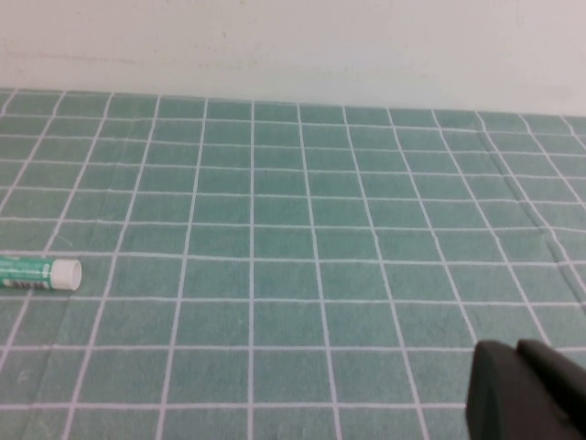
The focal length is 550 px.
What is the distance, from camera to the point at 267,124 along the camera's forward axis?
0.581m

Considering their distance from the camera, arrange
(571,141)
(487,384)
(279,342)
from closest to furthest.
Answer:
(487,384) < (279,342) < (571,141)

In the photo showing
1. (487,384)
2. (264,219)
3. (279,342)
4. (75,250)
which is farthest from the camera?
(264,219)

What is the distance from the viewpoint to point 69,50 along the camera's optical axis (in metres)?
0.587

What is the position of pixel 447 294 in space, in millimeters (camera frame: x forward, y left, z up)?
(404, -117, -49)

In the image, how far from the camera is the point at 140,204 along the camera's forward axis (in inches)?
18.04

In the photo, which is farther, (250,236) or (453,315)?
(250,236)

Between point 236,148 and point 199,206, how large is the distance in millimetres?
101

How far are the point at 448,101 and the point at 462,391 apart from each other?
38.6 centimetres

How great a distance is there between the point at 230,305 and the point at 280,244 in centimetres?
7.6

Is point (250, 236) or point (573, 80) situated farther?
point (573, 80)

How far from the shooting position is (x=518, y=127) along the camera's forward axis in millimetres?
615

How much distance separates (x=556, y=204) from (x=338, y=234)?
21.1 cm

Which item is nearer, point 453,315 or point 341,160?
point 453,315

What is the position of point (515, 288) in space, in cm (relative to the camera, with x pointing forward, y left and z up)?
(41.5, -17.1, -4.5)

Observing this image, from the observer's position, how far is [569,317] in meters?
0.397

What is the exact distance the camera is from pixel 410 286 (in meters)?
0.408

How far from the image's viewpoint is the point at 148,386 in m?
0.324

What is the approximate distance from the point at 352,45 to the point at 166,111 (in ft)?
0.686

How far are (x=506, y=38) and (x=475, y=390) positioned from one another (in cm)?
56.2

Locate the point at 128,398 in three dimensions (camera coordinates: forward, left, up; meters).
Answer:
(0.317, 0.089, -0.097)

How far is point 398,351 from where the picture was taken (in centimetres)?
36.0

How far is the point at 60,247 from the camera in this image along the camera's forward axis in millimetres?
410
